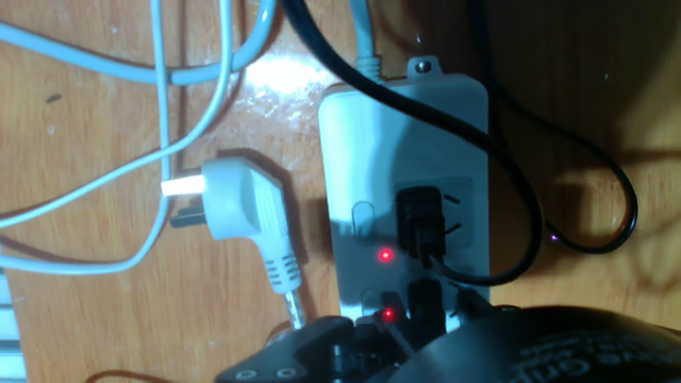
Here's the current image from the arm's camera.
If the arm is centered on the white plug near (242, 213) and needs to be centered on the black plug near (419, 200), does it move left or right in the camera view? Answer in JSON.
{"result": "right"}
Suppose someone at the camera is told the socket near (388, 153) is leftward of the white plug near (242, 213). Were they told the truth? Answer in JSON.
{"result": "no"}
